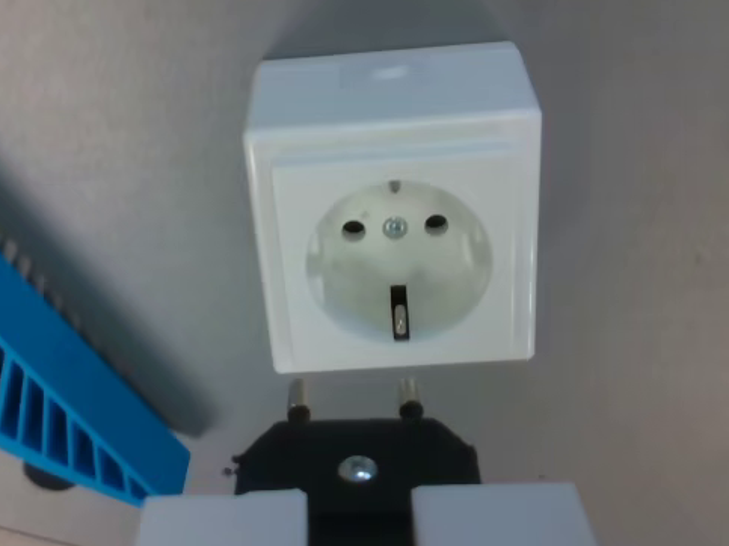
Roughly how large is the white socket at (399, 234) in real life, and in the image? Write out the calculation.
True size ≈ 7.4 cm
Opposite edges: (386, 53), (410, 364)
Size in pixels = √((410 - 386)² + (364 - 53)²) = 312 px
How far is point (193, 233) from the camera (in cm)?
25.1
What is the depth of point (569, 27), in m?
0.222
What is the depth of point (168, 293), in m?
0.260
